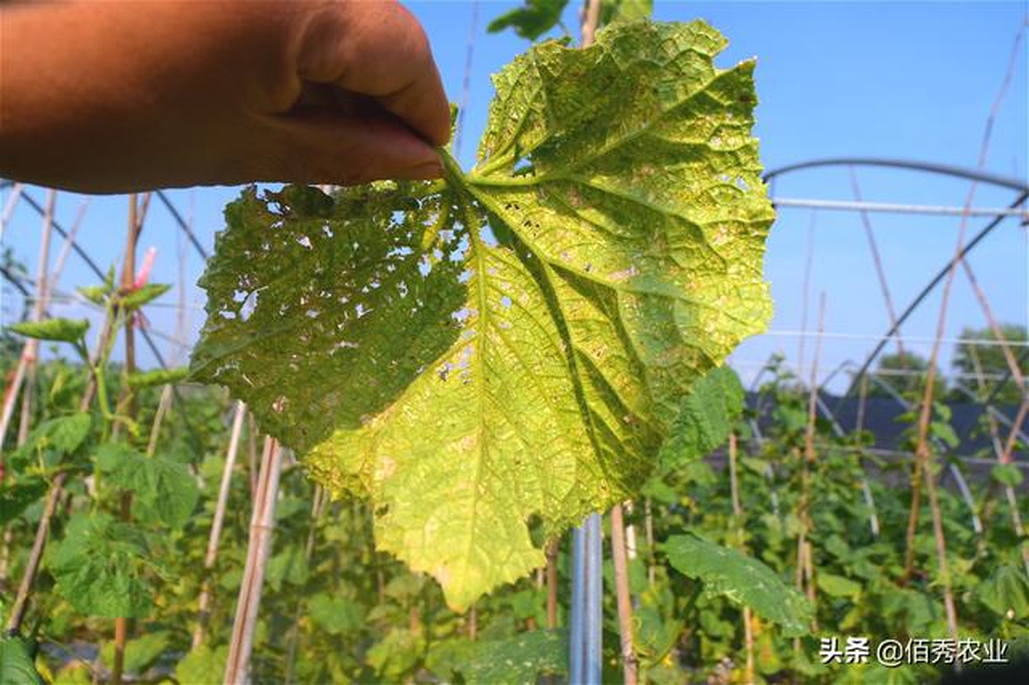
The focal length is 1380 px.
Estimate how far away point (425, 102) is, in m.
0.408
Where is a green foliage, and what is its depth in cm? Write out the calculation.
Pixel: (507, 307)
Edges: (309, 457), (753, 105)
Size in the image = √((753 − 309)² + (457 − 105)²) = 567 px
Physical size ≈ 18.0 cm
Distance = focal length × physical size ÷ size in the image = 1380 × 18.0 ÷ 567 = 43.8 cm
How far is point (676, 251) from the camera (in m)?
0.430
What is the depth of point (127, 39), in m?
0.380
